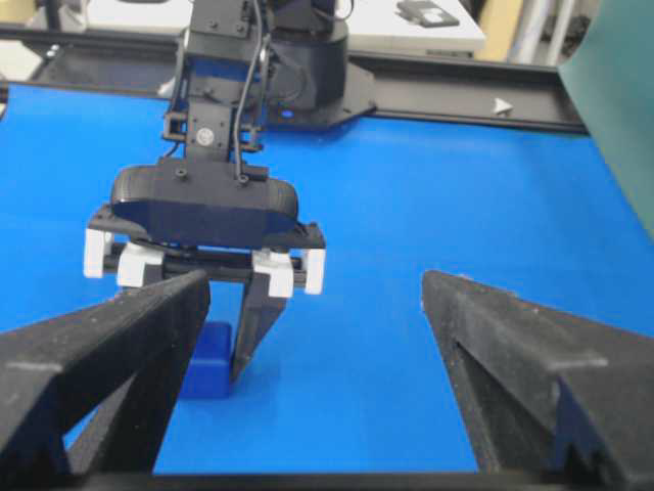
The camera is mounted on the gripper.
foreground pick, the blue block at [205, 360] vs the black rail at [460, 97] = blue block
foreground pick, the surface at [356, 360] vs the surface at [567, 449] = surface at [567, 449]
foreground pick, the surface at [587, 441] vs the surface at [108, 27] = surface at [587, 441]
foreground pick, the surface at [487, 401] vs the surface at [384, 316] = surface at [487, 401]
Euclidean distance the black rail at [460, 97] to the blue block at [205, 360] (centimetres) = 56
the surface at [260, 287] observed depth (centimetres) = 39
